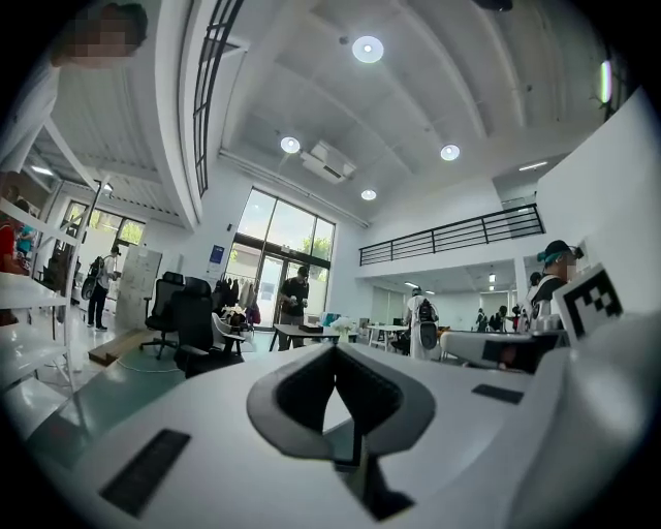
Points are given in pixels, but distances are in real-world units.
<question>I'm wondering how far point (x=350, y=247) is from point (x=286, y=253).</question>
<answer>260.2 cm</answer>
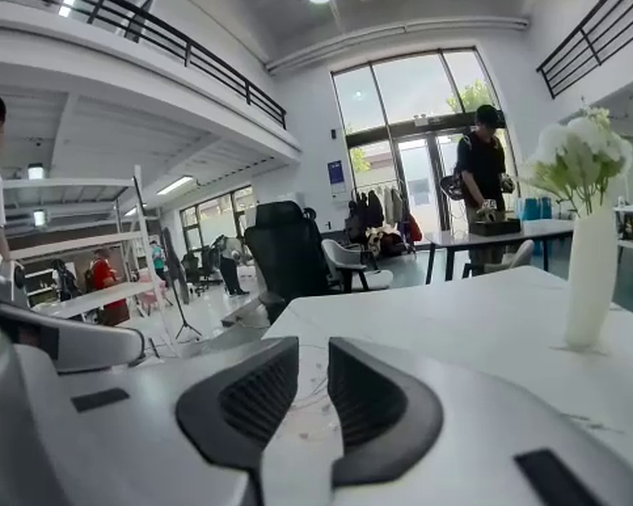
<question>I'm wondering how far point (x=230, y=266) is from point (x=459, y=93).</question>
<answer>584.8 cm</answer>
